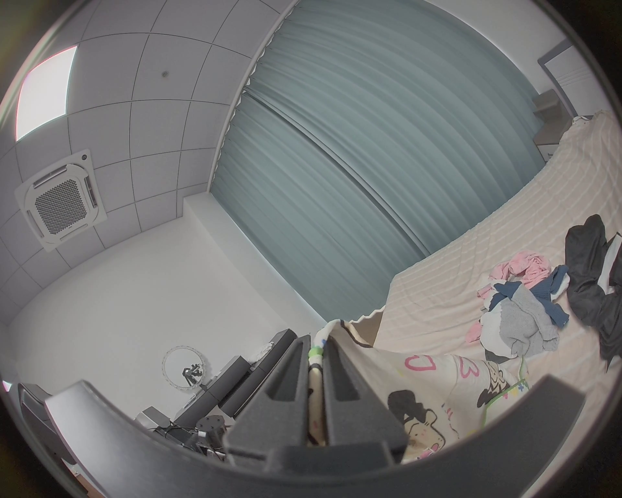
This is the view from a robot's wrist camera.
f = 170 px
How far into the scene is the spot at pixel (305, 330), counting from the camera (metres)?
2.05
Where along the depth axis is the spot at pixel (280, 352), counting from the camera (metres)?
1.73
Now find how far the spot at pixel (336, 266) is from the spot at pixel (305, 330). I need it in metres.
0.97
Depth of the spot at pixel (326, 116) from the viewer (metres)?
1.17
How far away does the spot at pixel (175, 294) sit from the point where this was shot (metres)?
1.69
